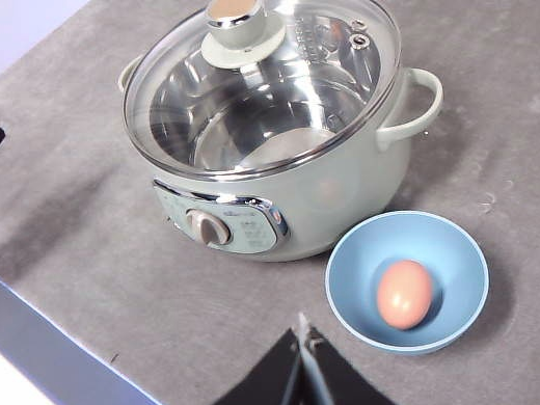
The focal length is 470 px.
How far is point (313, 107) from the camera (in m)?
0.501
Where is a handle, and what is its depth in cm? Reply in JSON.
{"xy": [388, 135], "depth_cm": 35.4}
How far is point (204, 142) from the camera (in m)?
0.485
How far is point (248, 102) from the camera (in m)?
0.499
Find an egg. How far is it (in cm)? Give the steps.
Location: (404, 293)
Opposite edges: (403, 260), (403, 328)
Apparent size = 328 − 260 = 68 px
Actual size ≈ 5.6 cm
Distance from the camera = focal length × actual size ÷ apparent size = 470 × 5.6 ÷ 68 = 38.7 cm
